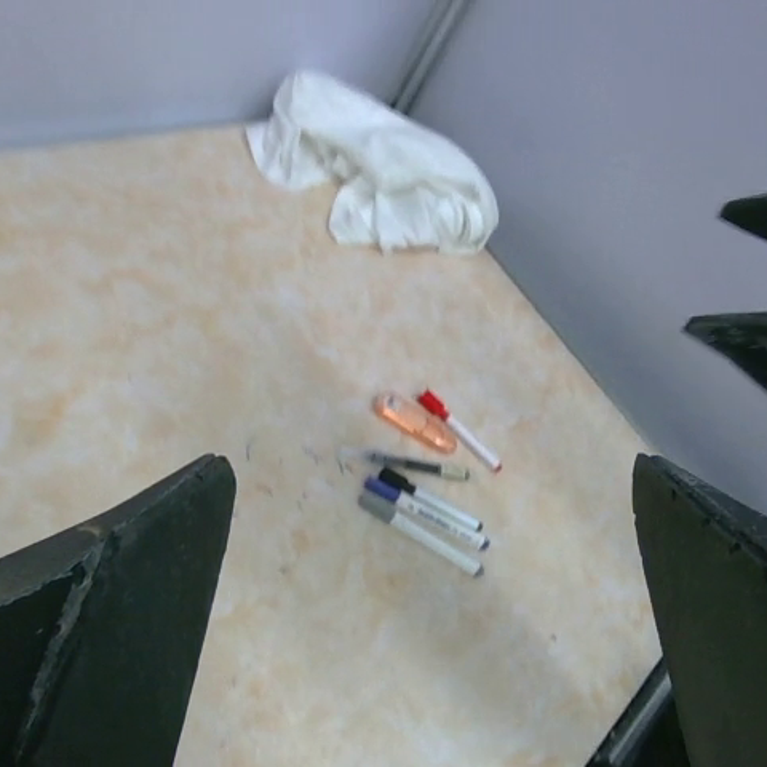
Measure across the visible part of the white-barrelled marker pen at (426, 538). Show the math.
Actual size ≈ 12.3 cm
Edge pixels: (361, 496), (480, 574)
Apparent size = √((480 - 361)² + (574 - 496)²) = 142 px
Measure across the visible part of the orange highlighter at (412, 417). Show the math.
Actual size ≈ 8.6 cm
Edge pixels: (378, 397), (456, 444)
Apparent size = √((456 - 378)² + (444 - 397)²) = 91 px
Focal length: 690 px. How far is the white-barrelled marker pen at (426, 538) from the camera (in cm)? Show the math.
Distance from the camera = focal length × actual size / apparent size = 690 × 12.3 / 142 = 59.8 cm
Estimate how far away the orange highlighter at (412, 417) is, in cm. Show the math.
Distance from the camera = focal length × actual size / apparent size = 690 × 8.6 / 91 = 65.2 cm
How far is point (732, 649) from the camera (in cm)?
9.8
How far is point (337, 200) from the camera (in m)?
0.761
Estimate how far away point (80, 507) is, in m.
0.471
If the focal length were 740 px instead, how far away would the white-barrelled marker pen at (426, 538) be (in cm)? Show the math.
Distance from the camera = focal length × actual size / apparent size = 740 × 12.3 / 142 = 64.1 cm
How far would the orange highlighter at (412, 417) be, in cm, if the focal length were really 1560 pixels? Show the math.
Distance from the camera = focal length × actual size / apparent size = 1560 × 8.6 / 91 = 147.4 cm
